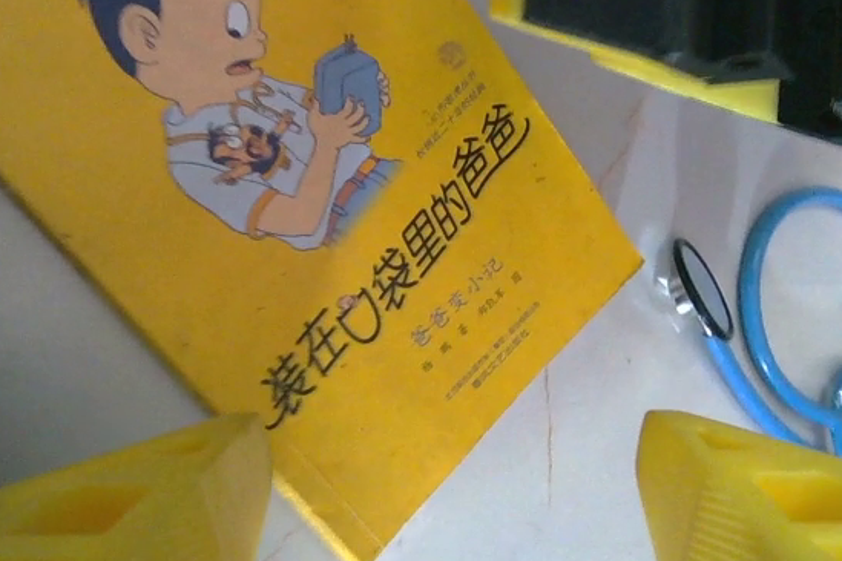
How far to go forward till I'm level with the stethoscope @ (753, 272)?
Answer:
I'd say 6.9 in.
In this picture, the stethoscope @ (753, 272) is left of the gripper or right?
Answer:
For the stethoscope @ (753, 272), it's right.
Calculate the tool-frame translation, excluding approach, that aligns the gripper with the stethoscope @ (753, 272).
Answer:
Move 5.6 in to the right and 3.1 in down.
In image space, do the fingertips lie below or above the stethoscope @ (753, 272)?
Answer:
In the image, the fingertips are below the stethoscope @ (753, 272).
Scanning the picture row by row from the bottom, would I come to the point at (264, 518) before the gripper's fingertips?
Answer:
Yes.
